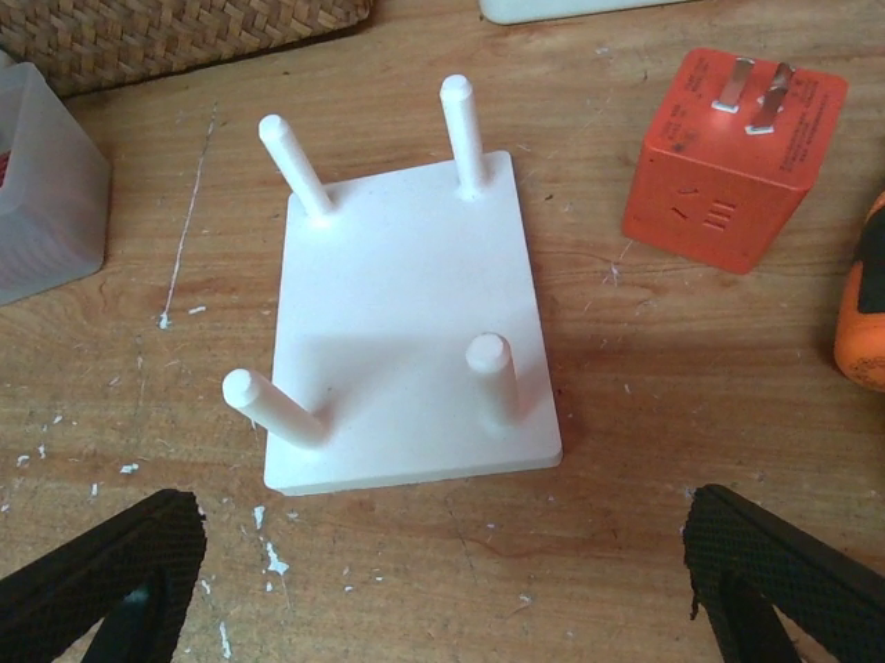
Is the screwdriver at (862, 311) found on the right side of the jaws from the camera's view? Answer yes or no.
yes
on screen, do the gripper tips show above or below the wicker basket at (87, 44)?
below
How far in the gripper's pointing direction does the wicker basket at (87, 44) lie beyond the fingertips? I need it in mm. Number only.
333
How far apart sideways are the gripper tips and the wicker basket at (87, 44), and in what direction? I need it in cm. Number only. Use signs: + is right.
-24.5
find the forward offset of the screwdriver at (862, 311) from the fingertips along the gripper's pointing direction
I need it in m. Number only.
0.102
